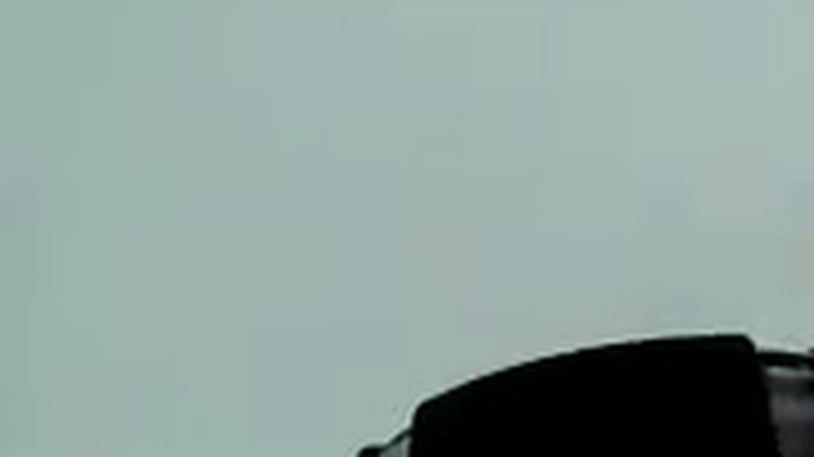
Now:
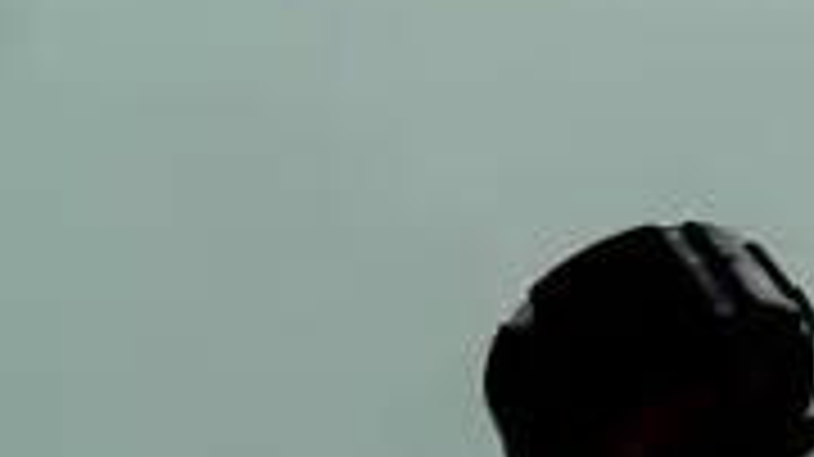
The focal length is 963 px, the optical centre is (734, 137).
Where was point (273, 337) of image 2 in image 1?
[170, 272]
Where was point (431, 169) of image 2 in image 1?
[509, 87]
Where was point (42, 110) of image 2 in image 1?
out of view
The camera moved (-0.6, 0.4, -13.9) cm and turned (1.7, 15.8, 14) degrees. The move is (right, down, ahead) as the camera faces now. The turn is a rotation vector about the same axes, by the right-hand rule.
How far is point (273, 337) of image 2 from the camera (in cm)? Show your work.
Same point in image 1: (170, 272)
Lens distortion: too large to triangulate
Depth: about 28.0 cm
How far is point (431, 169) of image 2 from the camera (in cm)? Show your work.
Same point in image 1: (509, 87)
Lens distortion: too large to triangulate
Depth: about 36.0 cm
